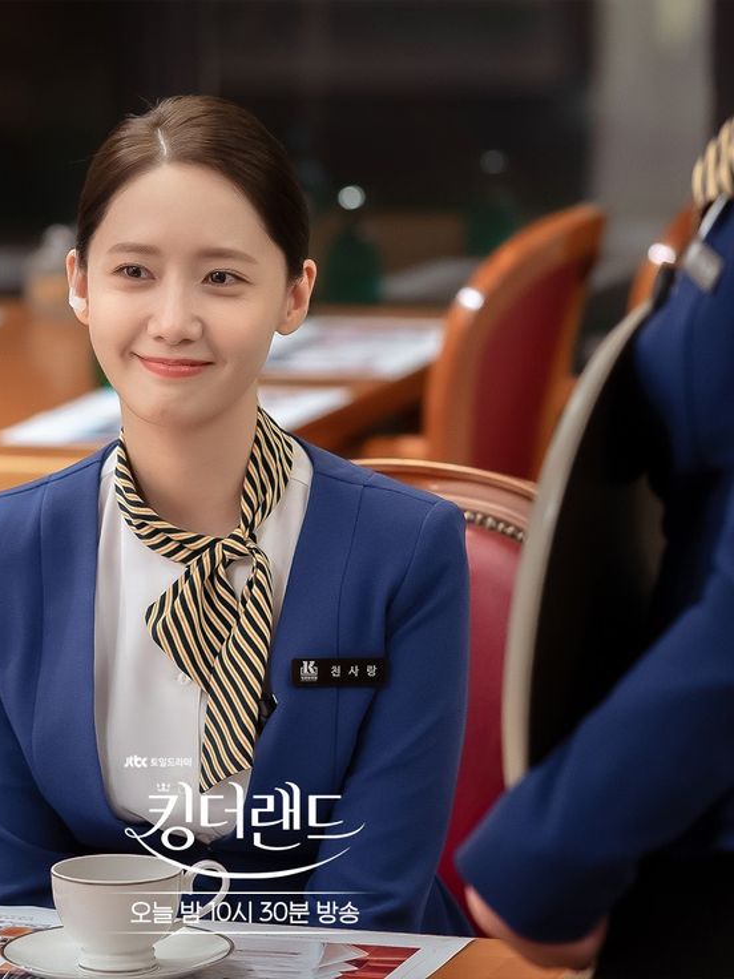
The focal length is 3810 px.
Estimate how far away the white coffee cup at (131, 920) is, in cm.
202.9
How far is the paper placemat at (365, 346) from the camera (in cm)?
637.9
